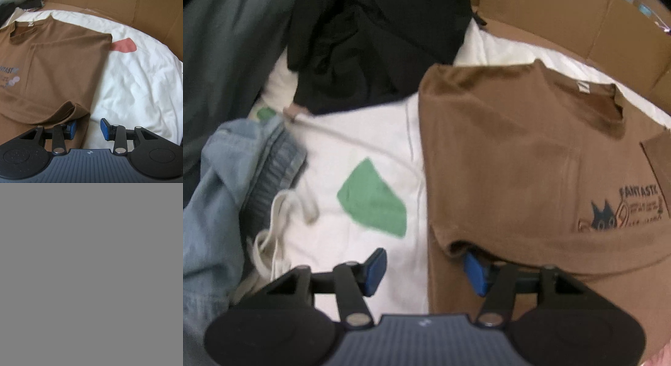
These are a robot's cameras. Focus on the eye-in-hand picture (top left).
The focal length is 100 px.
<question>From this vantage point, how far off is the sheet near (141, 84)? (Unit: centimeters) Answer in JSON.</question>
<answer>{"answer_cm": 19.3}</answer>
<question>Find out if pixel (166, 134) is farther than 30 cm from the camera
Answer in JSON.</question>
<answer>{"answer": false}</answer>
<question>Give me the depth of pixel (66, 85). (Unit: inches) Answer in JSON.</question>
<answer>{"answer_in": 7.2}</answer>
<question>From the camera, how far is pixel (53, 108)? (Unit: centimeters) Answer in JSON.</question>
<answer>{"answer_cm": 16.8}</answer>
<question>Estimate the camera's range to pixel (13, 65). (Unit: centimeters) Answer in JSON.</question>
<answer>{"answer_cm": 20.8}</answer>
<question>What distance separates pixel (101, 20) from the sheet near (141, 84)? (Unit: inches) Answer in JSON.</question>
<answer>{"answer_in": 9.0}</answer>
